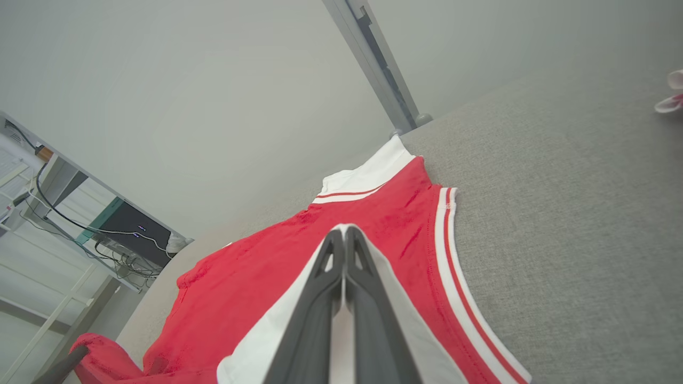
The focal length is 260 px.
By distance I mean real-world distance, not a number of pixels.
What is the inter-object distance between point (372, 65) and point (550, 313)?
581mm

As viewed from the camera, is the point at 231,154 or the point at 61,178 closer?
the point at 231,154

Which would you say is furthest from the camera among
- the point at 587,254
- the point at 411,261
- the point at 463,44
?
the point at 463,44

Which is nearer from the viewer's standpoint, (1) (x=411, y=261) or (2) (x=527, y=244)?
(2) (x=527, y=244)

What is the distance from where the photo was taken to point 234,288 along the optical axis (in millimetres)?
330

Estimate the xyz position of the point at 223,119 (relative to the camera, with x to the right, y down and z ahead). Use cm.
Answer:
(-31.4, -25.1, 70.3)

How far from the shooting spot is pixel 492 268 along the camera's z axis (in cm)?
17.2

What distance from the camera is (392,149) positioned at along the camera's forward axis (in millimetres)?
315

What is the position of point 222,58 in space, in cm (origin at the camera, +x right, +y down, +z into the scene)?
(-26.9, -35.2, 59.1)

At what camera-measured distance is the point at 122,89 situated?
0.667m

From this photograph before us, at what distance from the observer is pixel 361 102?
2.061 ft

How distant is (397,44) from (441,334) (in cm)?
57.6

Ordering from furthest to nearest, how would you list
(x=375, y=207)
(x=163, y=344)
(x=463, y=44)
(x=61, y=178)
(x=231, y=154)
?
(x=61, y=178) > (x=231, y=154) > (x=463, y=44) > (x=163, y=344) > (x=375, y=207)

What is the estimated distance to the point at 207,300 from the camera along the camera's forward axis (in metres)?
0.348

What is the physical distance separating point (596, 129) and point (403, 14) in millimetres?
452

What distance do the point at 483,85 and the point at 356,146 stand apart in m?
0.323

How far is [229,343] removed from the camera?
263 mm

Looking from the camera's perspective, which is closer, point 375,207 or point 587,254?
point 587,254

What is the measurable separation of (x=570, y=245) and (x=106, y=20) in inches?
35.00

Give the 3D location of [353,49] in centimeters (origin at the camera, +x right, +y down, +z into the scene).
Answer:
(2.6, -34.7, 55.4)

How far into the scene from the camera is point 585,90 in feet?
0.765

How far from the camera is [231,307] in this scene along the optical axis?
304mm

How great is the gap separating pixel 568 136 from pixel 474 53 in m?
0.431
